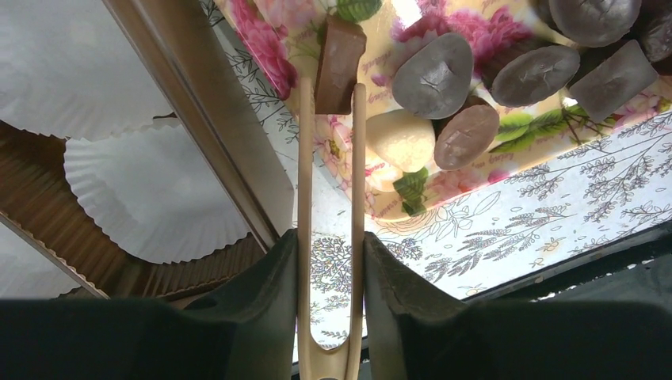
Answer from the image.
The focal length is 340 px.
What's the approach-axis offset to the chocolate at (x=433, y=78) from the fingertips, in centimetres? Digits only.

4.1

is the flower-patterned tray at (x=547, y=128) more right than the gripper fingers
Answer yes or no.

Yes.

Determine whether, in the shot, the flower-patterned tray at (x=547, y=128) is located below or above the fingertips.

Above.

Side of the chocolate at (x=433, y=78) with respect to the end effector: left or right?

right

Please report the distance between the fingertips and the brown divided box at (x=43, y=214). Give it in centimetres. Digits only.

12.8

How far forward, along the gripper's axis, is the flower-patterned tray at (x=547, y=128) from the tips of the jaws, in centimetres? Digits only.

5.3

